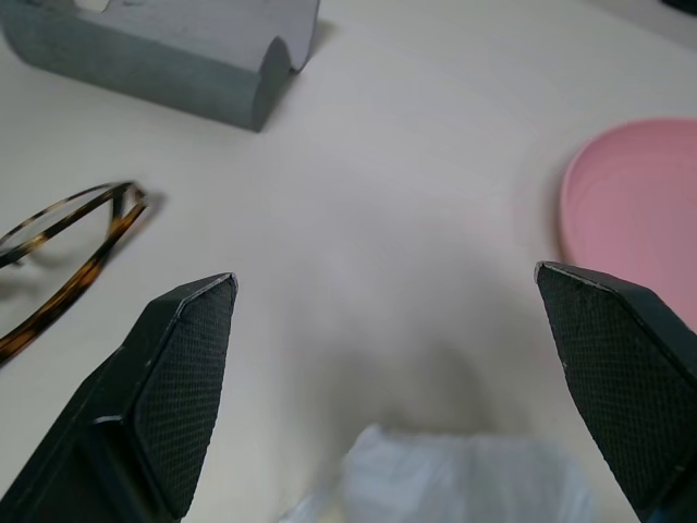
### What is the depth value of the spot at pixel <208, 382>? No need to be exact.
8 centimeters

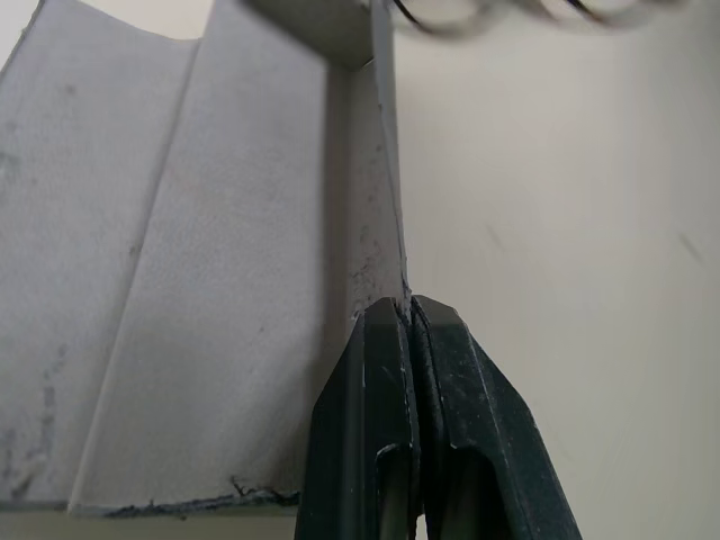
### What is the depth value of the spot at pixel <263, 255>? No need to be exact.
11 centimeters

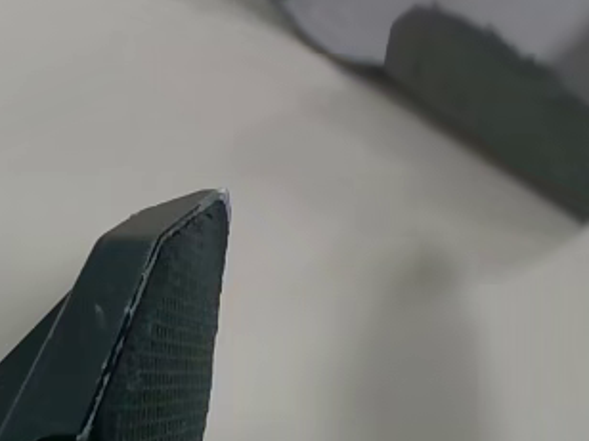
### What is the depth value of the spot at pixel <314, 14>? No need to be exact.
18 centimeters

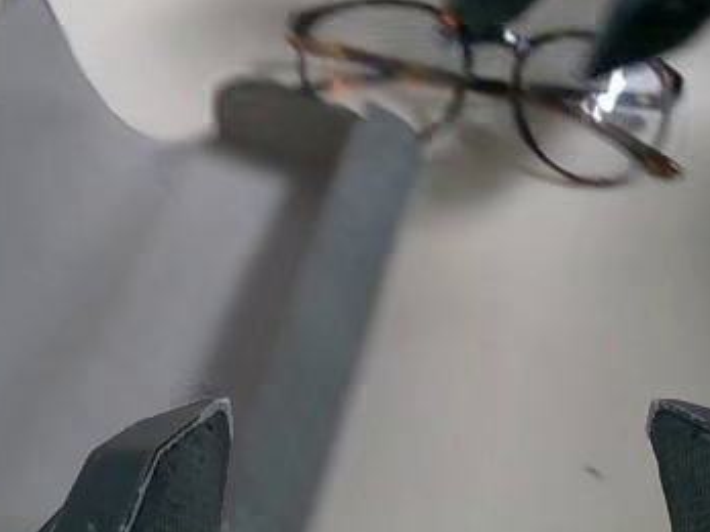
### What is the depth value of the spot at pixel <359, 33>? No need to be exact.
29 centimeters

